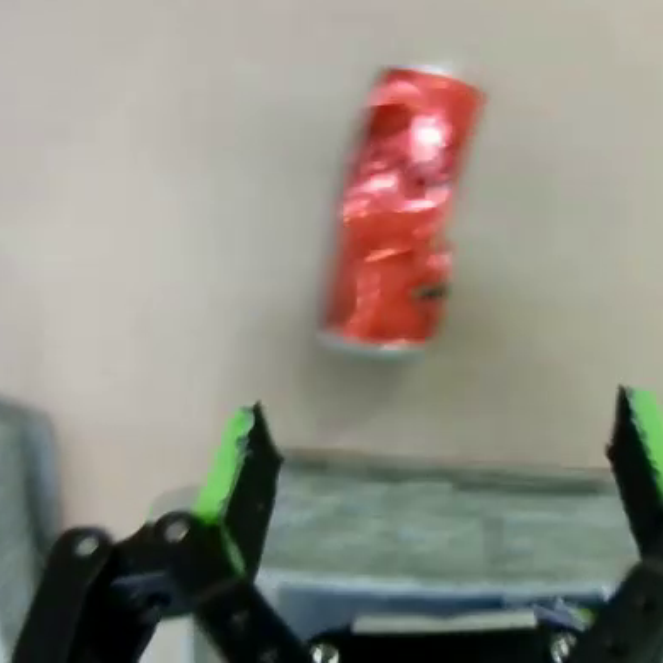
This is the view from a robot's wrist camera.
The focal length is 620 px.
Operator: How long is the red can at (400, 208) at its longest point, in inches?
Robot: Best guess, 5.1 in.
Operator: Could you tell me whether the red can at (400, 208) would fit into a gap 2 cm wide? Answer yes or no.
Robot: No.
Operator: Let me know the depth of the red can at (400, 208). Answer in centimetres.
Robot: Roughly 26.8 cm from the viewpoint.
